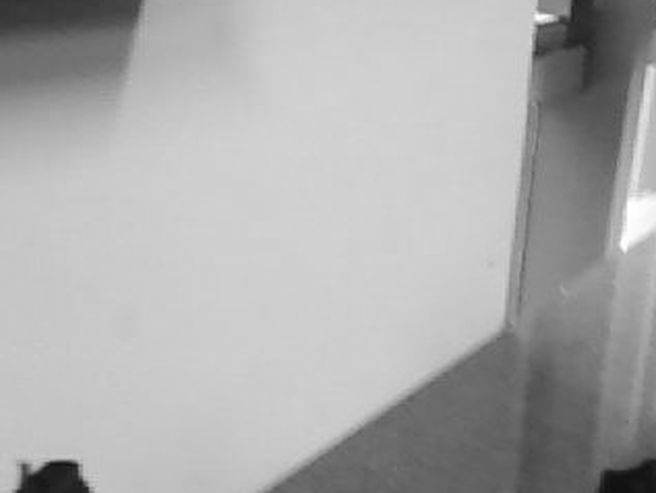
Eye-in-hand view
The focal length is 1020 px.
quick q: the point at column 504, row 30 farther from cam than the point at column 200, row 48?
yes
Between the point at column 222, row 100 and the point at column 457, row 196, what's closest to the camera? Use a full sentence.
Of the point at column 457, row 196 and the point at column 222, row 100, the one nearer the lens is the point at column 222, row 100.
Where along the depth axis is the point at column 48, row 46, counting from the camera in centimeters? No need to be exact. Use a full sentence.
The point at column 48, row 46 lies at roughly 42 centimetres from the camera.
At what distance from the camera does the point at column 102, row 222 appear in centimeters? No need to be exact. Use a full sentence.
The depth of the point at column 102, row 222 is 47 centimetres.
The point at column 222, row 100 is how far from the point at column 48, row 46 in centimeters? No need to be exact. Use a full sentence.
The distance from the point at column 48, row 46 to the point at column 222, row 100 is 11 centimetres.
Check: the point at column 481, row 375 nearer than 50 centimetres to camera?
no
